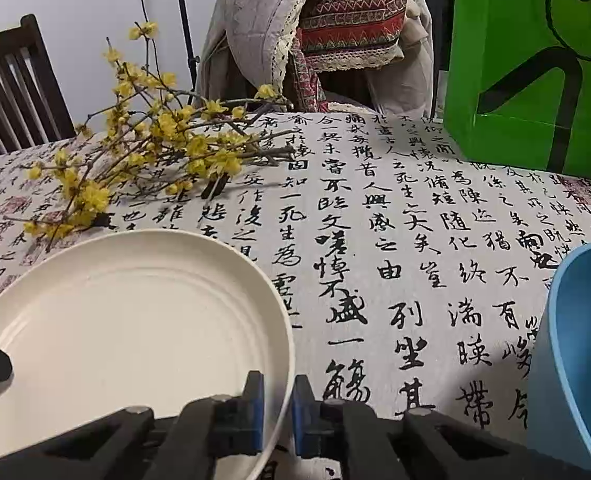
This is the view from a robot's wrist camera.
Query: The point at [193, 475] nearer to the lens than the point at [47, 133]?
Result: Yes
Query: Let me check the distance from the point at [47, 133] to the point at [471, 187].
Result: 40.7 in
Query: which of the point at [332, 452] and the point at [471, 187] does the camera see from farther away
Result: The point at [471, 187]
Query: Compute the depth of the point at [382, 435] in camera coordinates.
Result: 3.0 in
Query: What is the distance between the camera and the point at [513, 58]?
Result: 11.3 in
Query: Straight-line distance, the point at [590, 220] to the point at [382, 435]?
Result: 13.2 in
